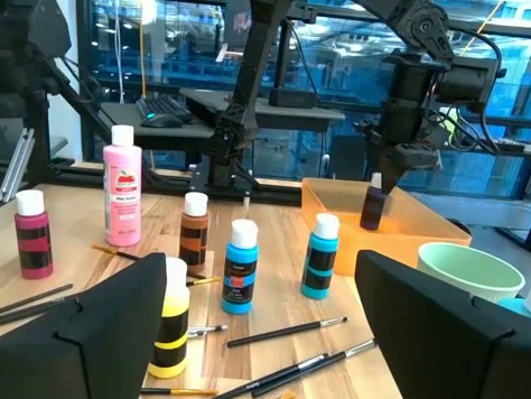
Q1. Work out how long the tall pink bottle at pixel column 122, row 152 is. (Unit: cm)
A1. Around 16.4 centimeters, longest side.

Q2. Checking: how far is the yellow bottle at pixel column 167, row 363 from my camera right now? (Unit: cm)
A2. 29.7 centimeters.

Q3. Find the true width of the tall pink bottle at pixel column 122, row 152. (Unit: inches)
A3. roughly 1.8 inches

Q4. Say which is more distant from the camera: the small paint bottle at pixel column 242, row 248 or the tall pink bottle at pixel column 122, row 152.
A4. The tall pink bottle is farther.

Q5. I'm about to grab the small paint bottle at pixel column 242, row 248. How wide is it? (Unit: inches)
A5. 1.3 inches, roughly.

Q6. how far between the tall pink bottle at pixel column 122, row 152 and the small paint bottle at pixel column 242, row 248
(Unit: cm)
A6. They're about 21.3 centimeters apart.

